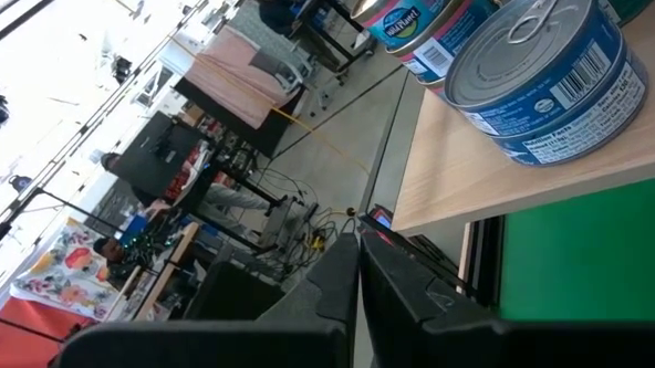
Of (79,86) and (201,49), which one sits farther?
(201,49)

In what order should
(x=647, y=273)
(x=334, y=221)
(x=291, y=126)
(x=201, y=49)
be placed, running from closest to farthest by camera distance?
(x=647, y=273), (x=334, y=221), (x=201, y=49), (x=291, y=126)

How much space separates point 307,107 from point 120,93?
7.615ft

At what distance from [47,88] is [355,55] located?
11.003 feet

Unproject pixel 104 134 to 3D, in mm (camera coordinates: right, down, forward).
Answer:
(-2442, -545, 3881)

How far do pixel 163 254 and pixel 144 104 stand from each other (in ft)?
7.435

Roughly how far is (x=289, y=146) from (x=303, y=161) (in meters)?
0.858

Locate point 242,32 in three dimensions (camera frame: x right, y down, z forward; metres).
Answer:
(-1.026, -1.834, 4.316)

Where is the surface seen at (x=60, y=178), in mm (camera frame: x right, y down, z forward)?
(-2700, -56, 3570)

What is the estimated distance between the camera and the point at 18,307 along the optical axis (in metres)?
2.777

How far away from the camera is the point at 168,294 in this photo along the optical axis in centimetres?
247.6

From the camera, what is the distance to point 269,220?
351.5 cm

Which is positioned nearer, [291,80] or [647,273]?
[647,273]

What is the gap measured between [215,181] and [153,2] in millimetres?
2431

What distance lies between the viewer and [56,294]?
3.105 m

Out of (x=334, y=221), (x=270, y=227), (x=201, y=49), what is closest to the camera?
(x=334, y=221)

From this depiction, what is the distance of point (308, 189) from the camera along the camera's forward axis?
353.2 cm

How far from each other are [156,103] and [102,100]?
55.2 cm

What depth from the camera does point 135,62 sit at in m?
4.079

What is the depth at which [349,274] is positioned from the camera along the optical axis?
3.01 inches

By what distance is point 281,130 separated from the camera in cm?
508.1

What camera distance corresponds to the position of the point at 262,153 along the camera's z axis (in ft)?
15.513

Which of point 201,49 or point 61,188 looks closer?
point 61,188
